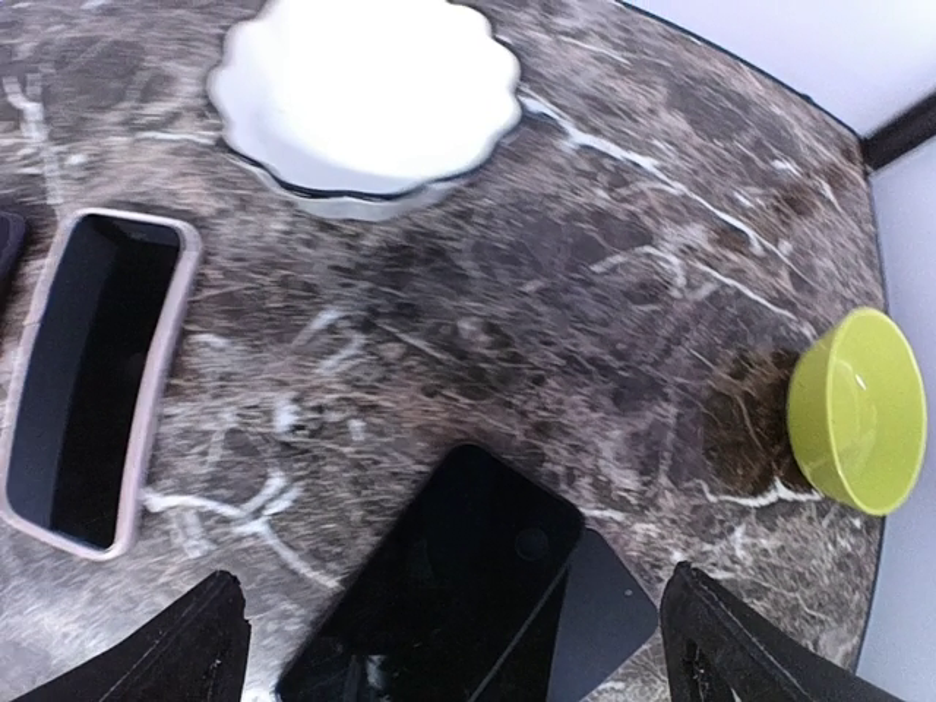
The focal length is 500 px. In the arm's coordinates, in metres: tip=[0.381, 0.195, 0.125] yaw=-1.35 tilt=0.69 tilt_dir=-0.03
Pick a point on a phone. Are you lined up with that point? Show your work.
Phone: at (103, 325)
Where the gripper would land if lowered vertically: (405, 535)
Gap right in the picture ≈ -0.136 m
Gap up in the picture ≈ 0.083 m
Picture right, in the arm's axes = (cos(yaw), sin(yaw)) = (cos(-1.35), sin(-1.35)) = (0.219, -0.976)
Picture up, in the arm's axes = (-sin(yaw), cos(yaw)) = (0.976, 0.219)
Move = gap right × picture right + gap up × picture up = -0.136 × (0.219, -0.976) + 0.083 × (0.976, 0.219) = (0.051, 0.151) m
Goal = tip + move = (0.381, 0.195) + (0.051, 0.151) = (0.432, 0.346) m
Distance to move = √(0.051² + 0.151²) = 0.159 m
Lined up (within 0.02 m)? 0.159 ≥ 0.02, so no
